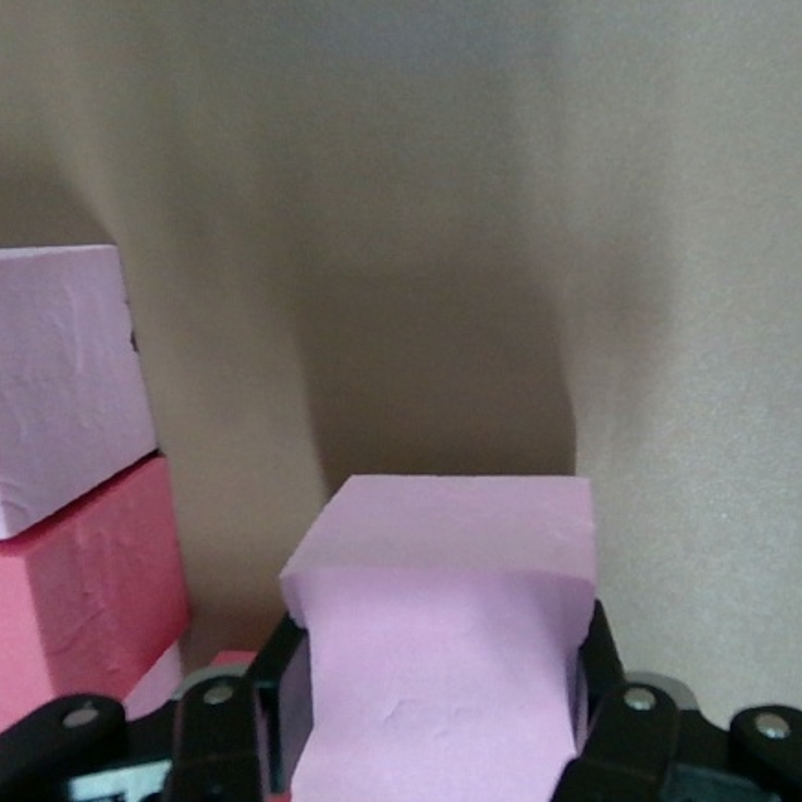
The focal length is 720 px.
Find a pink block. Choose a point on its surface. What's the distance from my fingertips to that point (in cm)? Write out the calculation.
Where the fingertips would meet: at (448, 656), depth ≈ 16.4 cm
Pink block: at (22, 405), depth ≈ 16.4 cm
Forward = object depth − fingertip depth = 16.4 − 16.4 = 0.0 cm
Right of the fingertips ≈ -9.9 cm
Down from the fingertips ≈ -5.8 cm
Distance = √(forward² + right² + down²) = √(0.0² + (-9.9)² + (-5.8)²) = 11.5 cm
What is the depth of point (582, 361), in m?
0.190
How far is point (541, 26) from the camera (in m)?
0.168
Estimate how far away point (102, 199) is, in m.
0.195
